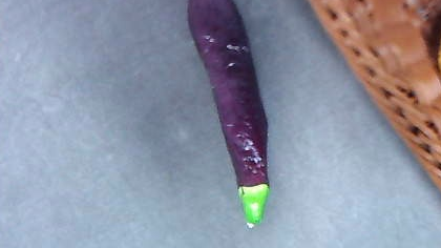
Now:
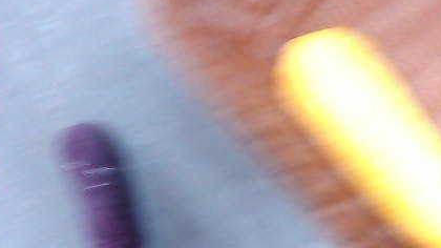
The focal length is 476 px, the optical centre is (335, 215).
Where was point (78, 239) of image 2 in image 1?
[201, 113]
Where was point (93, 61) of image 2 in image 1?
out of view
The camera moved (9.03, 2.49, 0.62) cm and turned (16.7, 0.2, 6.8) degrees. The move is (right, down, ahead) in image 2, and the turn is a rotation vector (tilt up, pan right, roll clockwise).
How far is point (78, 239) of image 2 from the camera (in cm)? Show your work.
Same point in image 1: (201, 113)
Lens distortion: small
Without the rotation = (201, 113) rotated by (-16.7, -0.2, -6.8) degrees = (198, 269)
Parallax in x = 198 - 78 = 120 px
Pixels from centre = 198 - 335 = -137 px
Depth = (focal length * move right - pixels from centre * move ahead) / parallax = (476 * 9.03 - (-137) * 0.62) / 120 = (4298.28 - (-84.94)) / 120 = 4383.22 / 120 = 36.5 cm
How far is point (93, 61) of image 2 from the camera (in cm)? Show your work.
Same point in image 1: out of view, so can't triangulate
Depth by eye: about 42.4 cm
